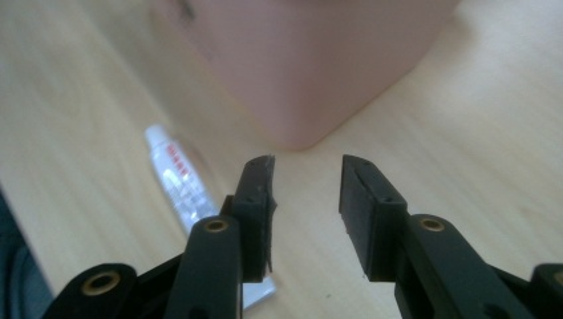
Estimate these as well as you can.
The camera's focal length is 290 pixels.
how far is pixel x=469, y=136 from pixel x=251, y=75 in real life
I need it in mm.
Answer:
162mm
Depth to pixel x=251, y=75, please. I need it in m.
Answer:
0.160m
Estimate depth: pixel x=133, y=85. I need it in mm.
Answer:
220mm
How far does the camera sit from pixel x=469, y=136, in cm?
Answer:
20.7cm
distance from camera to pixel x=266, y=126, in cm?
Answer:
20.1cm
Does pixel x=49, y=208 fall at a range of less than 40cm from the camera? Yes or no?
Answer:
Yes
